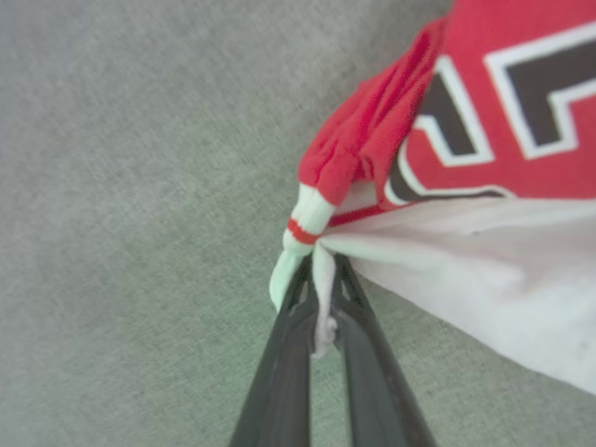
**How far does the spot at pixel (x=92, y=348) lie from the point of view of this shot?**
16.4 centimetres

**Please tell me the depth of the spot at pixel (x=564, y=416) as seen from the camera.**
11.3 centimetres

**Give me the range from the camera to the spot at pixel (x=267, y=64).**
12.2 centimetres

**Distance from camera to the spot at pixel (x=210, y=212): does it exceed 8.6 centimetres? (Y/N)**
Y

**How far back from the lens is the spot at pixel (x=121, y=404)?**
16.5 centimetres

**Estimate the true distance between the spot at pixel (x=92, y=348) and the spot at pixel (x=417, y=320).**
16.1 centimetres

**In the actual world, the spot at pixel (x=210, y=212) is how far from the spot at pixel (x=267, y=64)?**
6.6 centimetres

**camera to the spot at pixel (x=230, y=203) distance pls**
13.6 centimetres

